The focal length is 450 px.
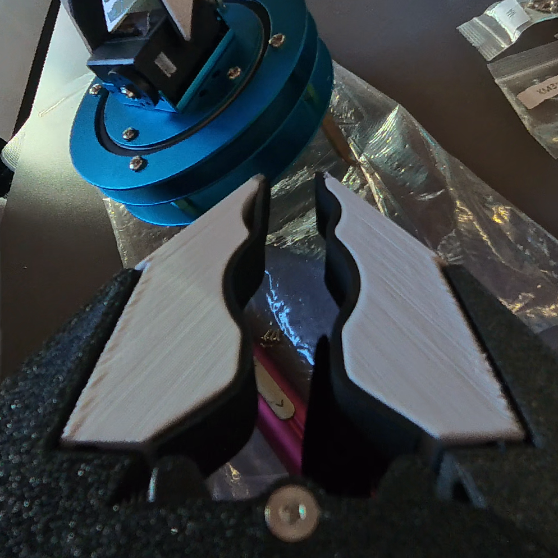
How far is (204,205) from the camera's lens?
169 mm

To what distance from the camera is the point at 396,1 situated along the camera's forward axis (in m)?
0.249

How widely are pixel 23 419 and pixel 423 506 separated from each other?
56mm

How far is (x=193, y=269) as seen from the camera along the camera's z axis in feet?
0.313

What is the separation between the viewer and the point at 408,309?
84mm

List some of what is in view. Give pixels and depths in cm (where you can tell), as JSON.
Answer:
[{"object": "magenta metal tube", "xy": [278, 437], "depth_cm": 17.6}, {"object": "crumpled clear plastic bag", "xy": [429, 210]}]

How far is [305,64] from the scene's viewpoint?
0.157m

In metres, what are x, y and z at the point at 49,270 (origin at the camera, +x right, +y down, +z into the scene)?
(-0.146, -0.008, 0.297)

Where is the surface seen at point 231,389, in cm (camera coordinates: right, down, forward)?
(-0.7, 1.6, 7.3)

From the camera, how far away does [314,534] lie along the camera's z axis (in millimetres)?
54

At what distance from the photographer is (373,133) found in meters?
0.217

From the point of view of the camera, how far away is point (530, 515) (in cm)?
5.8
